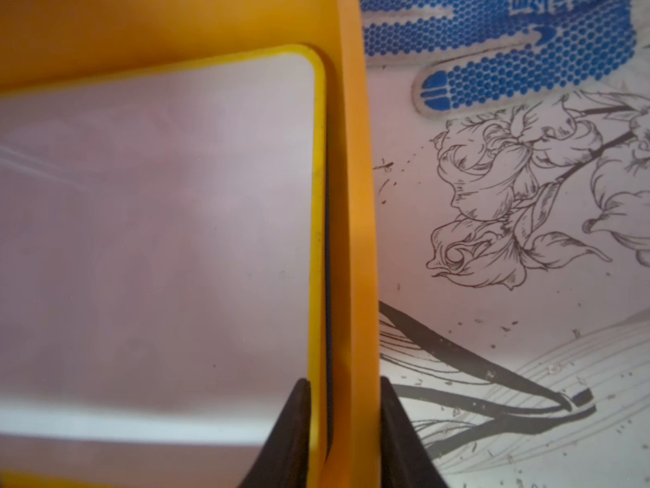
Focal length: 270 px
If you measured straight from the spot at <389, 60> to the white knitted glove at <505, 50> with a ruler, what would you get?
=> About 6.5 centimetres, straight-line.
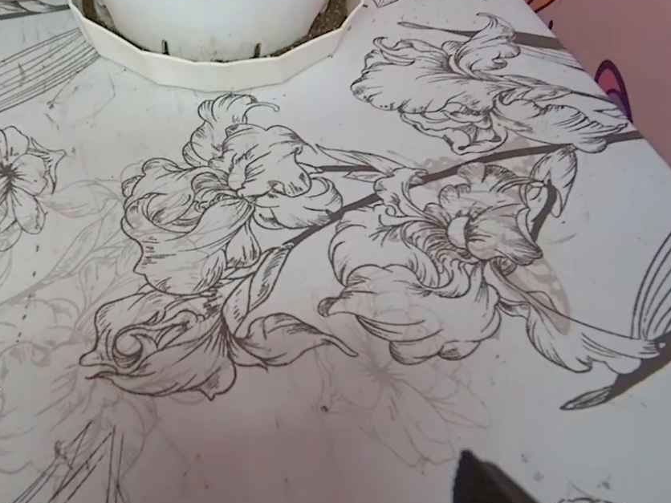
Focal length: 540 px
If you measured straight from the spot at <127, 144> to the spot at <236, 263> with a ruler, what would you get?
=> About 7.4 centimetres, straight-line.
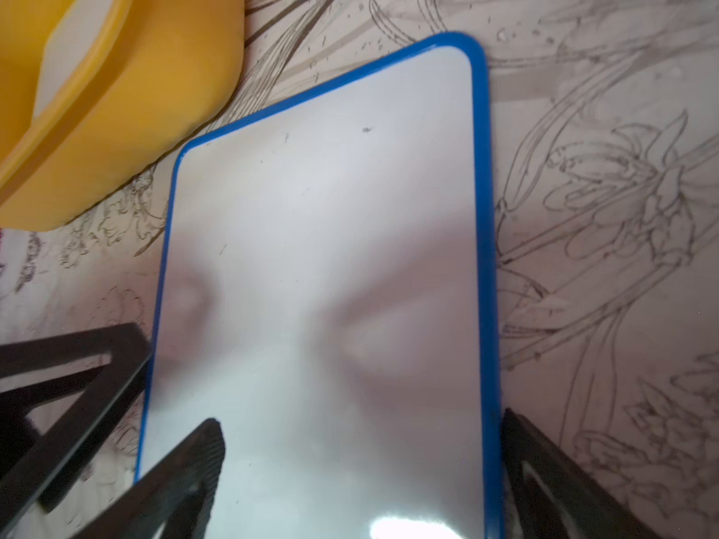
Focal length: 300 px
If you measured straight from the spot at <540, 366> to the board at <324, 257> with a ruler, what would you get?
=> About 9.6 centimetres, straight-line.
